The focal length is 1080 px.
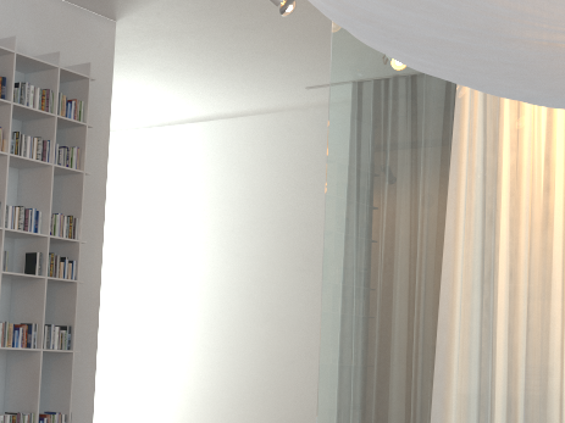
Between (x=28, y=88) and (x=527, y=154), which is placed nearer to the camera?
(x=527, y=154)

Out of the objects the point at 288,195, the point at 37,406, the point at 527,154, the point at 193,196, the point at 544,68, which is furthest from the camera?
the point at 193,196

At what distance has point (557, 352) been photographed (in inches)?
103

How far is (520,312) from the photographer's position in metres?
2.69

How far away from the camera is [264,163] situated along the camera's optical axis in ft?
24.1

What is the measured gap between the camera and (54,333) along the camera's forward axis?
488 centimetres

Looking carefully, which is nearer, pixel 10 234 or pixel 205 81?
pixel 10 234

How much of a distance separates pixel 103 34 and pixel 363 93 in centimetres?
281

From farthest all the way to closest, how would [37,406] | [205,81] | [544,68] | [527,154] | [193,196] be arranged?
[193,196] → [205,81] → [37,406] → [527,154] → [544,68]

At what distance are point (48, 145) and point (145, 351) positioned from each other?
10.1 feet

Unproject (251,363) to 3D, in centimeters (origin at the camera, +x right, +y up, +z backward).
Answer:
(-20, -102, -716)

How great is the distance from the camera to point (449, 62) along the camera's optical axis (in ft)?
4.94

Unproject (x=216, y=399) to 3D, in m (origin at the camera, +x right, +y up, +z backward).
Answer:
(-0.45, -1.28, -7.29)

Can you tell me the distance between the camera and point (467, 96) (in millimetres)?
2862

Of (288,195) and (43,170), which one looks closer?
(43,170)

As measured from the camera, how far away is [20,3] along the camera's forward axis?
5.10m

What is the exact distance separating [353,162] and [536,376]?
789 mm

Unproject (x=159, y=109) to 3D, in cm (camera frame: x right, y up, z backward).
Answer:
(-86, 71, -753)

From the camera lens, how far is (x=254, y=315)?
23.6ft

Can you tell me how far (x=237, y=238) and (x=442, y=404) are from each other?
4669 millimetres

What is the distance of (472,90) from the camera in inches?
112

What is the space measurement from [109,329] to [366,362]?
5.26 meters

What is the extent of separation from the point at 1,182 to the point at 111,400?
348 centimetres
